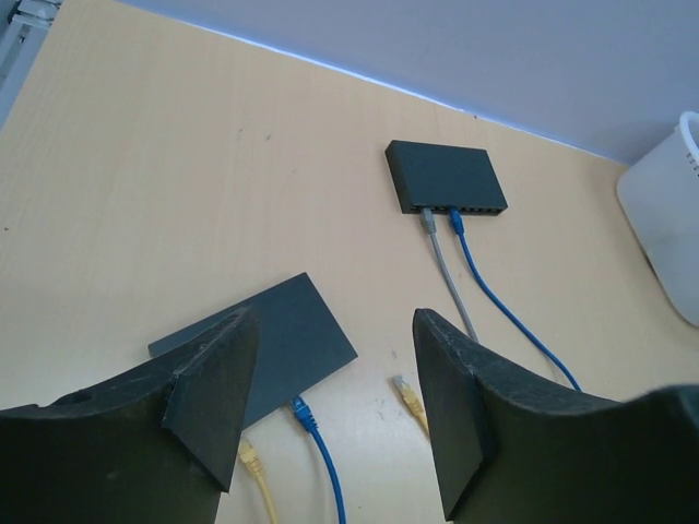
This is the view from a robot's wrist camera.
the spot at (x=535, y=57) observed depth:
607 millimeters
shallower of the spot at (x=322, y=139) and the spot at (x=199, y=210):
The spot at (x=199, y=210)
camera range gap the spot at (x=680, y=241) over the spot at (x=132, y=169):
202 millimeters
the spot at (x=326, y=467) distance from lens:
374 millimeters
